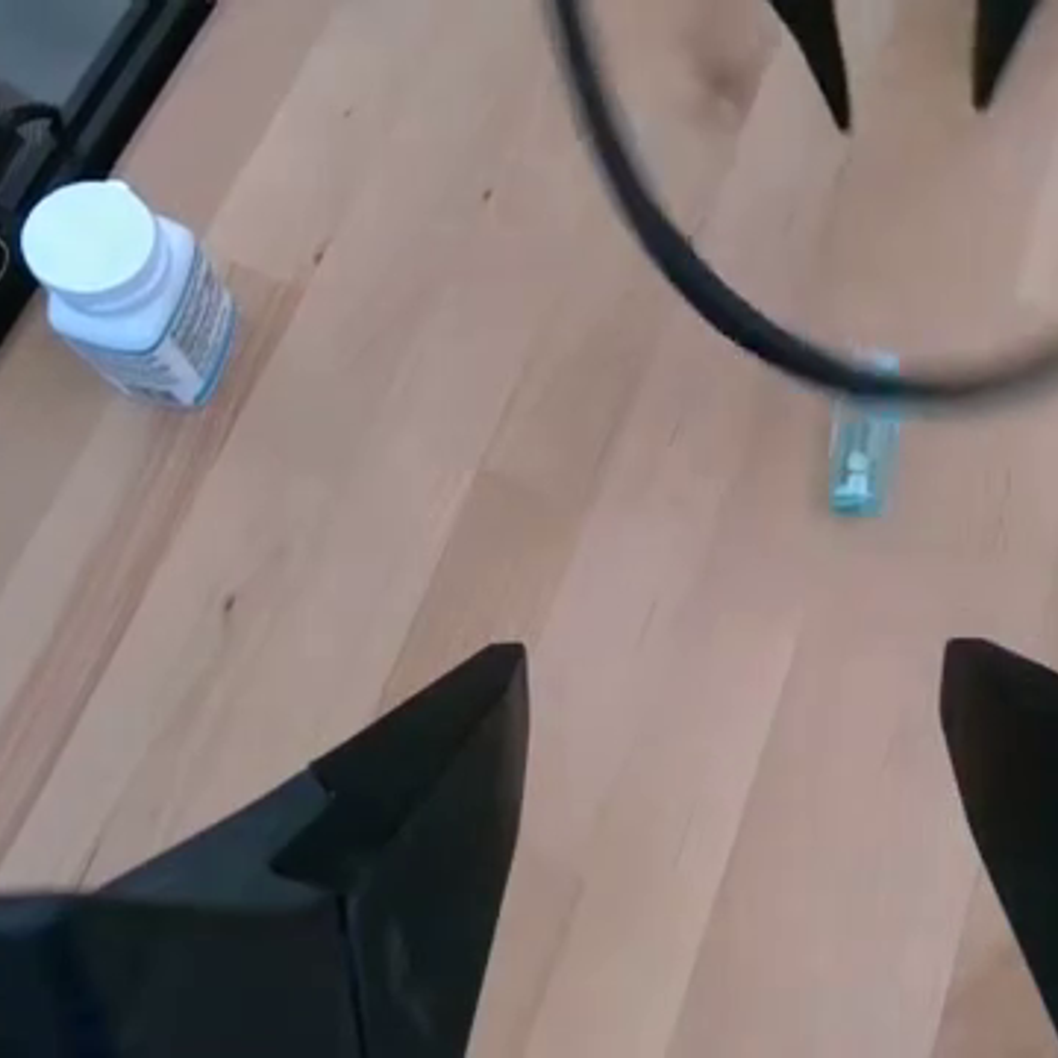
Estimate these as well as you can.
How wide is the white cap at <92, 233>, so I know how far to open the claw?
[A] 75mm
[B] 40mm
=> B
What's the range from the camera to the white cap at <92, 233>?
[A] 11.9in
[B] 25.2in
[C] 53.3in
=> A
